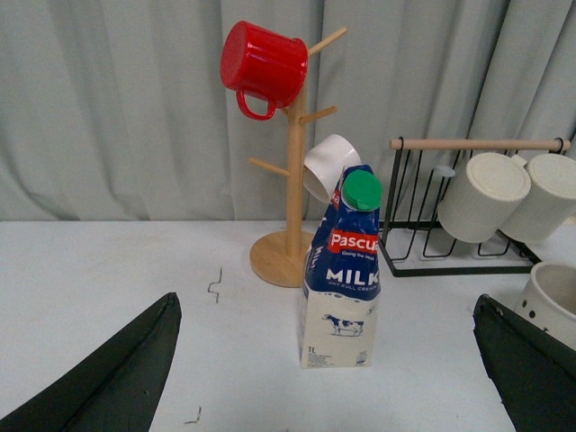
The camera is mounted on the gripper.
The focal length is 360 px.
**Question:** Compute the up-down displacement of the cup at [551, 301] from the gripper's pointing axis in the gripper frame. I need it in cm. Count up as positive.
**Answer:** -17.2

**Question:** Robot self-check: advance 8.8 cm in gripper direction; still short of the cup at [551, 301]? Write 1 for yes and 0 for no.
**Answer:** 1

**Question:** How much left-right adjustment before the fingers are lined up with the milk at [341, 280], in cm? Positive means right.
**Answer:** +3.6

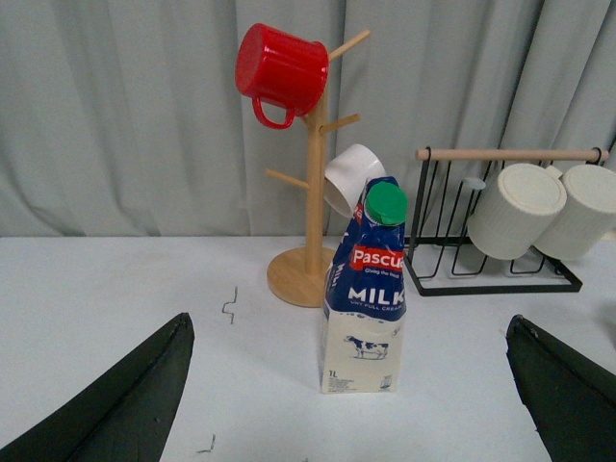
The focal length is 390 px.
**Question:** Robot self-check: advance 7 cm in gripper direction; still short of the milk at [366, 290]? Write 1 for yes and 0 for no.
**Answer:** 1

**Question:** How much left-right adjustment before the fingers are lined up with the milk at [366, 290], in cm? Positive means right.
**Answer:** +3.6

